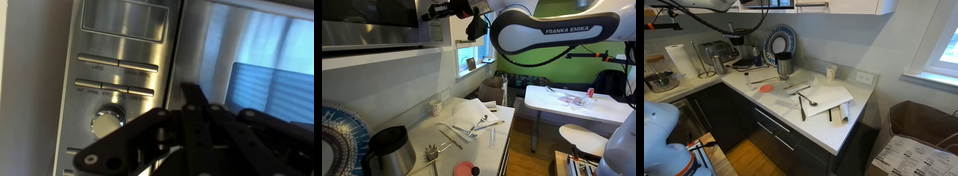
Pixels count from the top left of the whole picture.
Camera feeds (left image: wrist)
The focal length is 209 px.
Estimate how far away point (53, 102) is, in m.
0.25
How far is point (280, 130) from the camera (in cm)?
10.5
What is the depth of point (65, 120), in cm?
17.3
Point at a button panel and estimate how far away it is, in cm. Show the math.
Position in the image: (119, 49)
Edge pixels: (65, 73), (166, 85)
Size in the image = sqrt((166 - 65)^2 + (85 - 73)^2) = 102 px
Actual size ≈ 8.3 cm
Depth = focal length * actual size / size in the image = 209 * 8.3 / 102 = 17.0 cm
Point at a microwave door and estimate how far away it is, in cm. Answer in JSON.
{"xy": [247, 48], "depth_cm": 17.5}
